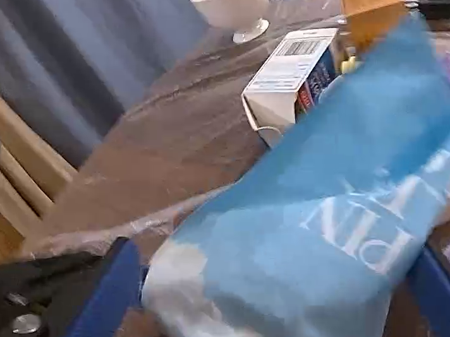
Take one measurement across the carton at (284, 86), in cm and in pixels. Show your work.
True span ≈ 9.7 cm
Edges: (252, 126), (334, 26)
Span in the image = sqrt((334 - 252)^2 + (126 - 26)^2) = 129 px
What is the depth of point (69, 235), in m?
0.317
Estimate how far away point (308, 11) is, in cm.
43.6
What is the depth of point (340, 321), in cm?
10.3
